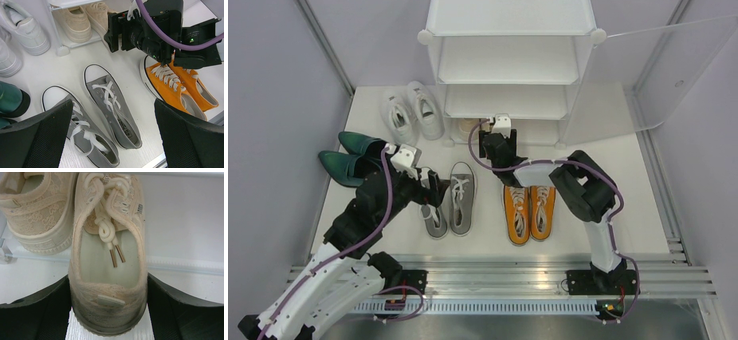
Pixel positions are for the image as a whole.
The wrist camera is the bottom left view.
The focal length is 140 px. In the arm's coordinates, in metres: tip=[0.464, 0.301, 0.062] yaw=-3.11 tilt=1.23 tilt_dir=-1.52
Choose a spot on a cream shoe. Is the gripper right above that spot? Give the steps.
Cream shoe: pixel (106, 259)
Where the gripper would land: (109, 275)
Error right in the image ≈ -0.002 m
Error up in the image ≈ 0.017 m
Image right, in the arm's axes = (cos(yaw), sin(yaw)) = (cos(-3.11), sin(-3.11)) = (-1.000, -0.032)
Image up, in the arm's axes = (-sin(yaw), cos(yaw)) = (0.032, -1.000)
Move = error right · image right + error up · image up = -0.002 · (-1.000, -0.032) + 0.017 · (0.032, -1.000) = (0.003, -0.017) m
Goal = tip + move = (0.464, 0.301) + (0.003, -0.017) = (0.467, 0.284) m
Length of the move = √(0.003² + (-0.017)²) = 0.017 m
Lined up (within 0.02 m)? 0.017 < 0.02, so yes
